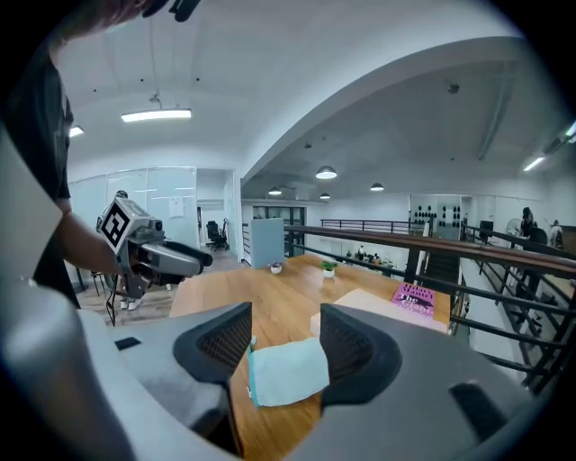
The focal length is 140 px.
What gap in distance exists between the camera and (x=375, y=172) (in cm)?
486.0

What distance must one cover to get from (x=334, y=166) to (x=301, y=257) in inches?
206.81

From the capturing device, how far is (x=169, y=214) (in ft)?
7.809

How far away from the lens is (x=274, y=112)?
5.463ft

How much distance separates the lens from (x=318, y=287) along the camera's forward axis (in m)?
0.612

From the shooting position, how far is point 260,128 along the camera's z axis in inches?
83.79

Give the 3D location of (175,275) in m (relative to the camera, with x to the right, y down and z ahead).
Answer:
(-0.202, 0.073, 0.200)

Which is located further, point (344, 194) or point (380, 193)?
point (344, 194)

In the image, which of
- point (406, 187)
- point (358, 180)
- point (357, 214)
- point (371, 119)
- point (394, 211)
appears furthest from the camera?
point (357, 214)

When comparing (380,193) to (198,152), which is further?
(380,193)

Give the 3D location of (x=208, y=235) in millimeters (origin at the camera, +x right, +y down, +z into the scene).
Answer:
(-3169, -14, 4980)

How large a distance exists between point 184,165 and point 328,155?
170.83 inches

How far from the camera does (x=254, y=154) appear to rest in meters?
2.397

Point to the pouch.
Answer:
[286,372]

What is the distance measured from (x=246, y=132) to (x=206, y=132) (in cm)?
97.4

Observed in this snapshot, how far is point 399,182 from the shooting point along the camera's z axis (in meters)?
4.282

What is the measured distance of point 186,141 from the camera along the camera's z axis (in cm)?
234.2

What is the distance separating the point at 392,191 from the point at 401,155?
60.78 inches
